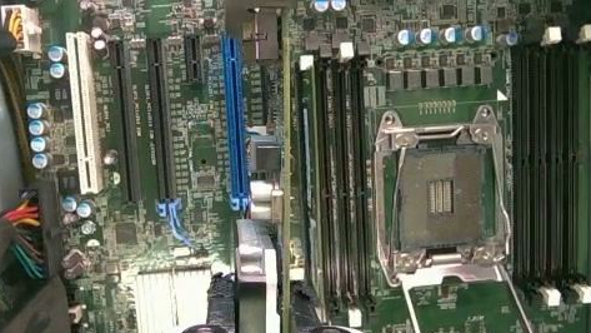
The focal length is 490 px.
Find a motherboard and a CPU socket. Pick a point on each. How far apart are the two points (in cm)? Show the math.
Motherboard: at (417, 48), depth ≈ 27.6 cm
CPU socket: at (440, 204), depth ≈ 28.4 cm
Difference in the image plane ≈ 9.0 cm
Depth difference = 28.4 - 27.6 = 0.8 cm
Distance = √(difference in the image plane² + depth difference²) = √(9.0² + 0.8²) = 9.0 cm
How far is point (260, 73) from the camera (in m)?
0.273
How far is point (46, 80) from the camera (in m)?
0.270
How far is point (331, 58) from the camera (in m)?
0.268
